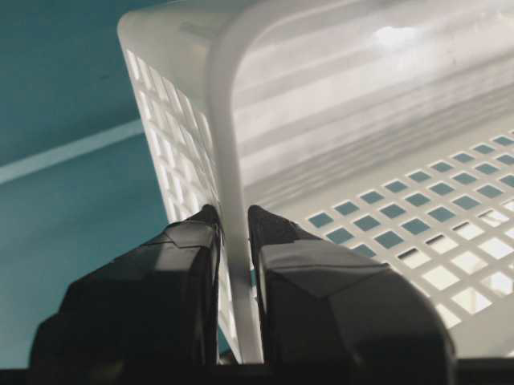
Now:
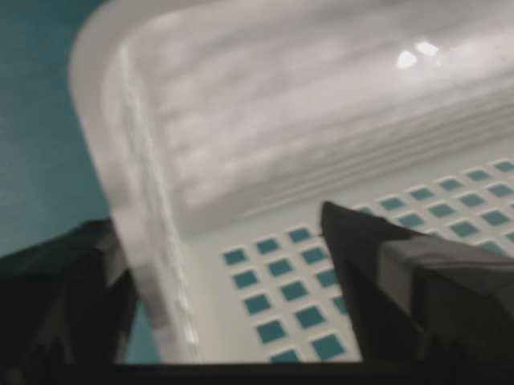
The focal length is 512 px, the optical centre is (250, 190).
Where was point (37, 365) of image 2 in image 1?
on the gripper
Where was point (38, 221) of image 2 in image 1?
out of view
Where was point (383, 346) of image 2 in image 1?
on the gripper
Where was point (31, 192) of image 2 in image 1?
out of view
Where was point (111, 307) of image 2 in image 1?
on the gripper
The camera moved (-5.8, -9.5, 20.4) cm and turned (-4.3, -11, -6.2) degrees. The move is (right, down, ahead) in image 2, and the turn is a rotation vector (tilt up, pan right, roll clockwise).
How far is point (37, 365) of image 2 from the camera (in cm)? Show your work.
Same point in image 1: it moves with the camera, so can't triangulate
Depth by eye ≈ 8.4 cm
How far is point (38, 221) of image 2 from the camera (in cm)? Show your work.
Same point in image 1: out of view, so can't triangulate
Depth by eye ≈ 21.7 cm
